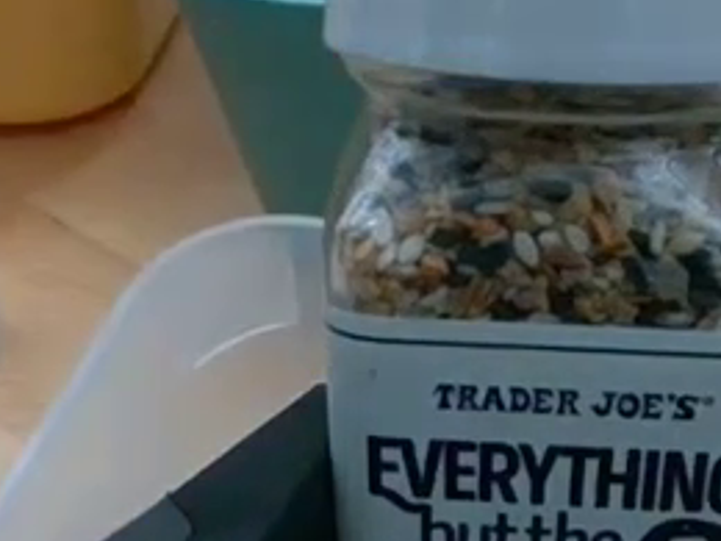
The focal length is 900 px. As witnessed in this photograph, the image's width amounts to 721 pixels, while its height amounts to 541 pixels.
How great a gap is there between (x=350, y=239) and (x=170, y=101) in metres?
0.213

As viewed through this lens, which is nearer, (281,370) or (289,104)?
(289,104)

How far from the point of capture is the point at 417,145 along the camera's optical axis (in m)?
0.074

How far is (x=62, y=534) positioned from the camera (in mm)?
171

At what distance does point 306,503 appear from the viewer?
75mm

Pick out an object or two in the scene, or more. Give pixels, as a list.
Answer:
- white-capped clear seasoning jar (567, 325)

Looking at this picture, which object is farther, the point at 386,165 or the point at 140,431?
the point at 140,431

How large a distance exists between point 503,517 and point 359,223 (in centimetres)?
2.8

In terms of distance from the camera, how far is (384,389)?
76 mm

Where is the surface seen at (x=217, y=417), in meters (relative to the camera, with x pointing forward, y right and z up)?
(0.188, -0.028, -0.030)

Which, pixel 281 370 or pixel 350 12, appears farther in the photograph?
pixel 281 370

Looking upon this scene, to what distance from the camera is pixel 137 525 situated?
70mm

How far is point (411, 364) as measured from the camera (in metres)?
0.075

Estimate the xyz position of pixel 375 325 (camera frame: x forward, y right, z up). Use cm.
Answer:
(7.5, 0.1, -0.5)

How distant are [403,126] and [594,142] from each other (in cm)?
1.6

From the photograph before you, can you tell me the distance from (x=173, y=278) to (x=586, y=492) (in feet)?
0.514

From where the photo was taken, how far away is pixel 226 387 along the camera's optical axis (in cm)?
19.4

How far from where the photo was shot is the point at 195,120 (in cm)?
26.8
